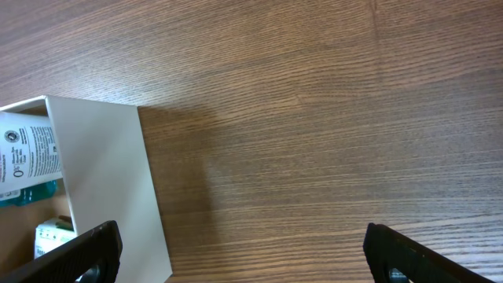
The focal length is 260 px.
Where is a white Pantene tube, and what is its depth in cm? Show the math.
Location: (30, 167)
Endpoints: (31, 115), (31, 185)
Apparent size = 185 - 115 = 70 px
Physical size ~ 5.1 cm
Distance = focal length * physical size / apparent size = 260 * 5.1 / 70 = 18.9 cm
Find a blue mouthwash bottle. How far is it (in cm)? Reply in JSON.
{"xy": [21, 196], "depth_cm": 26.0}
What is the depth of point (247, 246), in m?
0.26
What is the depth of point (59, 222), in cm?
28.4
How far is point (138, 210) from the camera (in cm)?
24.1
